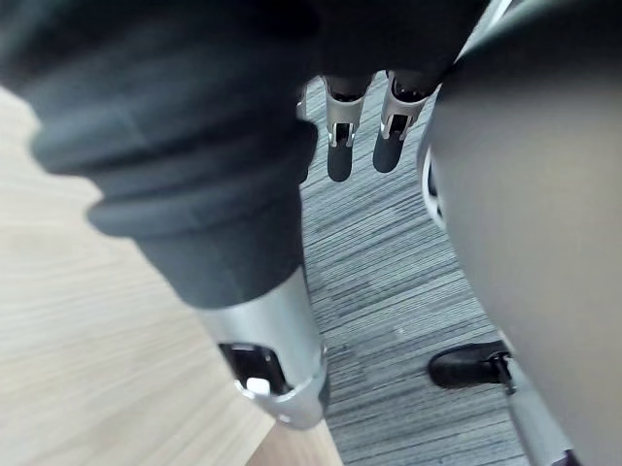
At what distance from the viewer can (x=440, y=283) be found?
0.556 meters

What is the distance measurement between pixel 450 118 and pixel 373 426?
649 millimetres

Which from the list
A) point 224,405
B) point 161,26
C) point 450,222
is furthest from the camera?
point 224,405

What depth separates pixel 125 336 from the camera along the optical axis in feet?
0.991

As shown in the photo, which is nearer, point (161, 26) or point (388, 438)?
point (161, 26)

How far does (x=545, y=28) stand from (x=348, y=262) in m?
0.573

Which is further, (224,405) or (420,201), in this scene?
(420,201)

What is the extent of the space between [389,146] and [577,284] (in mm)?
137

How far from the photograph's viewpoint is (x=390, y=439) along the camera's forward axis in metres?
0.577

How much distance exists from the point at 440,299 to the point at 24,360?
22.83 inches

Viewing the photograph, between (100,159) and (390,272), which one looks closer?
(100,159)

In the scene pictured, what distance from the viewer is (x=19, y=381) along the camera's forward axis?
216 mm

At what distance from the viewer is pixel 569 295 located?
4.8 centimetres

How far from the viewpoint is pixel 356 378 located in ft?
1.966

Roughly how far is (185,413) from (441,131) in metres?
0.349

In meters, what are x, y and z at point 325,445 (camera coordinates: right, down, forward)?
(0.046, 0.395, 0.580)

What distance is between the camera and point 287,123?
5.0 cm

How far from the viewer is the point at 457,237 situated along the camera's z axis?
91 mm

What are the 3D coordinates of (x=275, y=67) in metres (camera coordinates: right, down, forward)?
(-0.004, -0.026, 0.043)

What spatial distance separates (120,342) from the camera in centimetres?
29.4

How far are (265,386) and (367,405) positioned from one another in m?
0.613

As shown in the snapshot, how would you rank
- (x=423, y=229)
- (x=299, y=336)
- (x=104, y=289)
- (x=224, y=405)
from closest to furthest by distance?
(x=299, y=336) < (x=104, y=289) < (x=224, y=405) < (x=423, y=229)

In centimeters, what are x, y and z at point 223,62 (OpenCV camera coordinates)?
(-1.0, -2.4, 3.8)
